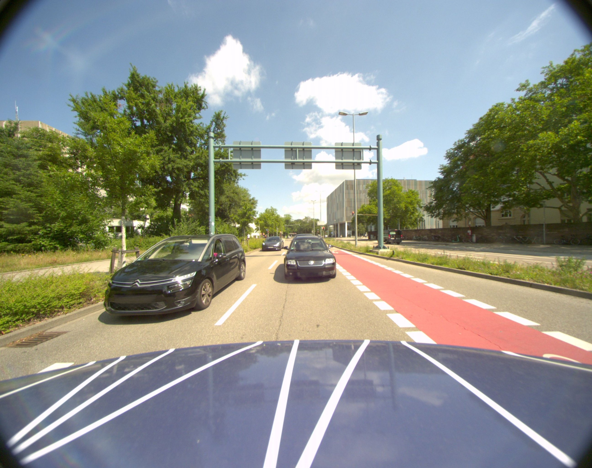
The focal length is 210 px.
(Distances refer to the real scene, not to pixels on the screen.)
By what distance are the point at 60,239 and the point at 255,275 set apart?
14.9 m

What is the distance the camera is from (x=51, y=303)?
3.87 metres

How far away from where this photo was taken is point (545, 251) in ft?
55.8

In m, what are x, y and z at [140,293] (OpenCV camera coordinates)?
(-2.74, 1.00, 3.65)

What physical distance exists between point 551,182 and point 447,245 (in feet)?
53.1

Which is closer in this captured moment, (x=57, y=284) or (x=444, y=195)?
(x=57, y=284)

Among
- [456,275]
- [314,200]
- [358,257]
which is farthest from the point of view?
[314,200]

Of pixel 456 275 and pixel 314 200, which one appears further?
pixel 314 200

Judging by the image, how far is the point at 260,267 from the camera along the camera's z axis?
35.5ft

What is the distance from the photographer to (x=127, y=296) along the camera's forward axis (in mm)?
3565

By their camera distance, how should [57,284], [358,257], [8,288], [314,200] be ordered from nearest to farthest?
[8,288], [57,284], [358,257], [314,200]

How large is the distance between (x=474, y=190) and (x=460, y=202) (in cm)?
406

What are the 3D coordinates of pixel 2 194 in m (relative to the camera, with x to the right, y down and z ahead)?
(-15.94, -2.24, 11.25)

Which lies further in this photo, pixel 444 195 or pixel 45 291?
pixel 444 195

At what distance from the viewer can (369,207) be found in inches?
1974

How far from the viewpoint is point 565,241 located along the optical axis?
20.6 meters

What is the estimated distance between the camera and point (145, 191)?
684 centimetres

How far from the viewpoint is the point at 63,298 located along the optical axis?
4320mm

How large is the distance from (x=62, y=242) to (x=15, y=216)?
7.59 feet

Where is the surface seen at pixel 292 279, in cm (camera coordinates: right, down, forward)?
(-16, 132, 632)

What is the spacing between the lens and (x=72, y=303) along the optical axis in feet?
14.4

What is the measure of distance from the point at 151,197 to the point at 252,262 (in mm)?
7010

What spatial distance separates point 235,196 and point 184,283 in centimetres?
3392
